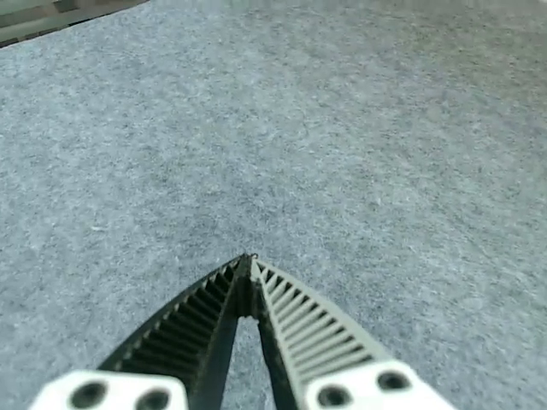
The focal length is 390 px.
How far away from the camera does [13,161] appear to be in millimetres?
250

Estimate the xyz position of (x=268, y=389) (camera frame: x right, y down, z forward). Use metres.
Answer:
(-0.002, 0.084, 0.176)

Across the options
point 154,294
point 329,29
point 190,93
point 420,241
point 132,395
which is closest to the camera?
point 132,395

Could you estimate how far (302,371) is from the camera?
82mm

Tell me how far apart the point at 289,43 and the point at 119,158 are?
17.9cm

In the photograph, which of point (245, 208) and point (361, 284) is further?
point (245, 208)

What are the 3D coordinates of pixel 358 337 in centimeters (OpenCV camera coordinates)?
(2.0, 3.1, 9.0)

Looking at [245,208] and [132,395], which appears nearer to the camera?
[132,395]

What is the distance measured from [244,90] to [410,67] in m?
0.141

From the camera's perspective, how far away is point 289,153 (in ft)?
0.858

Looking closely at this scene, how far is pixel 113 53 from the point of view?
320 millimetres

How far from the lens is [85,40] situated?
1.084 ft

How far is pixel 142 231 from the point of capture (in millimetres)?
223

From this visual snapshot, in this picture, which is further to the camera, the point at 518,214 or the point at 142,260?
the point at 518,214

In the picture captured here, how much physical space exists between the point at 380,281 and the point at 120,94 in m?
0.229

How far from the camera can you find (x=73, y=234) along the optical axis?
221mm

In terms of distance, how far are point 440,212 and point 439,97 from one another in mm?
112

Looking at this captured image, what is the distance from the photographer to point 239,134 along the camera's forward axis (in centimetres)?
27.1

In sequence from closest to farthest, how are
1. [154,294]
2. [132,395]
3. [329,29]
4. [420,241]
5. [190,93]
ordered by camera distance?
1. [132,395]
2. [154,294]
3. [420,241]
4. [190,93]
5. [329,29]

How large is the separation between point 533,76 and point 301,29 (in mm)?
201

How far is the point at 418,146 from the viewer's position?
0.882ft

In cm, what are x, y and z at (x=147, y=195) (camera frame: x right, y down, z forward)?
(-7.8, -0.7, 23.8)

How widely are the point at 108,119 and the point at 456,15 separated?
33.4 cm
